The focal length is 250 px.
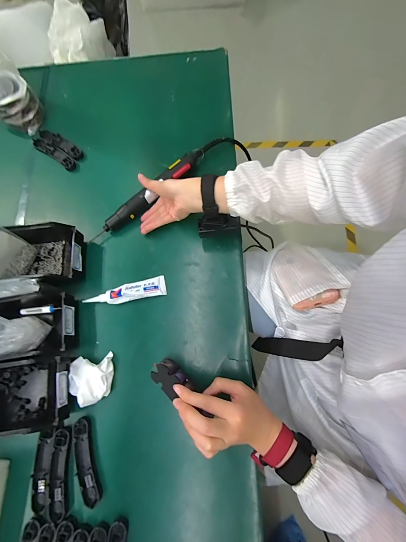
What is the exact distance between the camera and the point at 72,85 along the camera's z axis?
644 millimetres

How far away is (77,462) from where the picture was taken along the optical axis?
1.317 feet

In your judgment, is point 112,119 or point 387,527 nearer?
point 387,527

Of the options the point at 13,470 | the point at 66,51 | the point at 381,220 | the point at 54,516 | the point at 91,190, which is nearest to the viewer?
the point at 381,220

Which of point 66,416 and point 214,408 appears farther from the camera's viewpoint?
point 66,416

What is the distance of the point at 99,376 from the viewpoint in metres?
0.419

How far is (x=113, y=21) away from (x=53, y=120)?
51.6 cm

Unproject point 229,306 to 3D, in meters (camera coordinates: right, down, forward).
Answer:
(0.049, 0.065, 0.454)

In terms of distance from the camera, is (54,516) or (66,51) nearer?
(54,516)

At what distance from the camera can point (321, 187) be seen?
1.022 ft

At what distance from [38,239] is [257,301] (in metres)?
0.461

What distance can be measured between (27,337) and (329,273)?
0.531 meters

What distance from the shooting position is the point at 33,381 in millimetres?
445

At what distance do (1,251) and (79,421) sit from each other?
1.100ft

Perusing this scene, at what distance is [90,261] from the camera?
496 mm

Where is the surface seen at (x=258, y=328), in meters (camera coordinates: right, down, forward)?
(0.119, 0.122, 0.527)

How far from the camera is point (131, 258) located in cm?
49.6

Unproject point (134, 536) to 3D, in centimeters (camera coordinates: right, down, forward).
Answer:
(-10.8, 41.9, 38.9)

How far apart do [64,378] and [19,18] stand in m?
1.081

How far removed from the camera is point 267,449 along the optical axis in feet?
1.182

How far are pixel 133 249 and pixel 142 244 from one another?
0.022m

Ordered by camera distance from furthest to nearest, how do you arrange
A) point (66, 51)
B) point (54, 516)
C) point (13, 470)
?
point (66, 51) → point (13, 470) → point (54, 516)

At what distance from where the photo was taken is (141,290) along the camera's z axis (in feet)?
1.512
